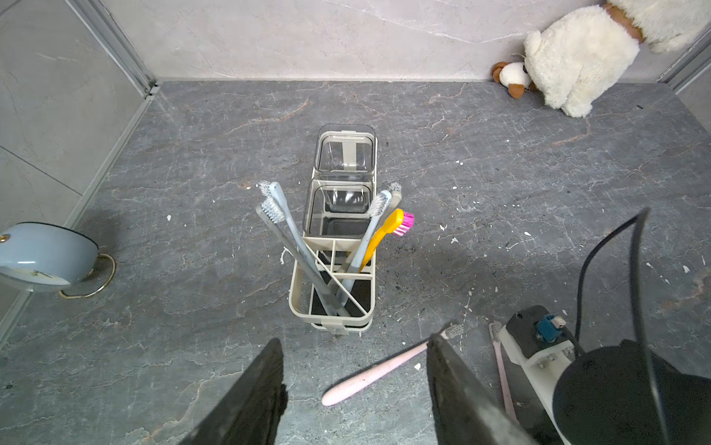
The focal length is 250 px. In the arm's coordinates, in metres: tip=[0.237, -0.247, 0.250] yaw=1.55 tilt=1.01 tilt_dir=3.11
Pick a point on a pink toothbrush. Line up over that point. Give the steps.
Pink toothbrush: at (369, 379)
Going straight down, the gripper lands at: (351, 366)
Error right in the picture ≈ 0.020 m
Error up in the picture ≈ -0.012 m
Picture right, in the arm's axes = (cos(yaw), sin(yaw)) = (cos(1.55), sin(1.55)) = (0.021, 1.000)
Picture up, in the arm's axes = (-sin(yaw), cos(yaw)) = (-1.000, 0.021)
Move = error right × picture right + error up × picture up = 0.020 × (0.021, 1.000) + (-0.012) × (-1.000, 0.021) = (0.012, 0.020) m
New position = tip + move = (0.237, -0.247) + (0.012, 0.020) = (0.249, -0.227) m
Distance to move = √(0.012² + 0.020²) = 0.023 m
Lined up already (within 0.02 m)? 0.023 ≥ 0.02, so no
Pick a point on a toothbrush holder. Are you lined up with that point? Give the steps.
Toothbrush holder: at (293, 287)
Going straight down, the gripper lands at: (351, 366)
Error right in the picture ≈ -0.055 m
Error up in the picture ≈ 0.059 m
Picture right, in the arm's axes = (cos(yaw), sin(yaw)) = (cos(1.55), sin(1.55)) = (0.021, 1.000)
Picture up, in the arm's axes = (-sin(yaw), cos(yaw)) = (-1.000, 0.021)
Move = error right × picture right + error up × picture up = -0.055 × (0.021, 1.000) + 0.059 × (-1.000, 0.021) = (-0.060, -0.054) m
New position = tip + move = (0.237, -0.247) + (-0.060, -0.054) = (0.177, -0.301) m
Distance to move = √((-0.060)² + (-0.054)²) = 0.081 m
Lined up (within 0.02 m)? 0.081 ≥ 0.02, so no
